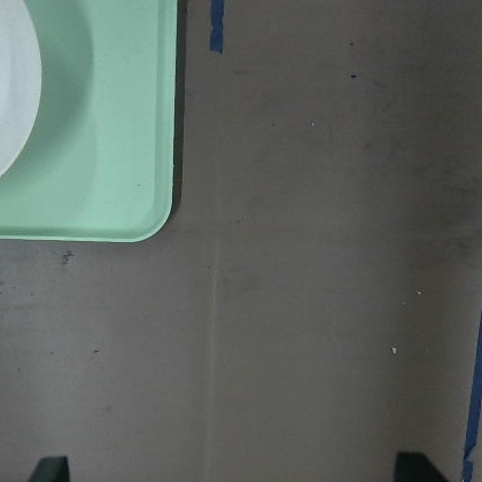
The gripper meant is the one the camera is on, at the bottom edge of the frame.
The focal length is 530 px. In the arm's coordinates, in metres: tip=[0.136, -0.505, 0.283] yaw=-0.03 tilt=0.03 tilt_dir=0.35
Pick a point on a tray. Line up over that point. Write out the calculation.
Tray: at (91, 178)
Going straight down, the gripper lands at: (196, 314)
Offset right in the picture ~ -0.081 m
Offset up in the picture ~ 0.114 m
Picture right, in the arm's axes = (cos(yaw), sin(yaw)) = (cos(-0.03), sin(-0.03)) = (1.000, -0.030)
Picture up, in the arm's axes = (-sin(yaw), cos(yaw)) = (0.030, 1.000)
Move = offset right * picture right + offset up * picture up = -0.081 * (1.000, -0.030) + 0.114 * (0.030, 1.000) = (-0.078, 0.116) m
Target = tip + move = (0.136, -0.505) + (-0.078, 0.116) = (0.058, -0.389) m
Distance to move = sqrt((-0.078)**2 + 0.116**2) = 0.140 m
Already lined up (within 0.02 m)? 0.140 >= 0.02, so no
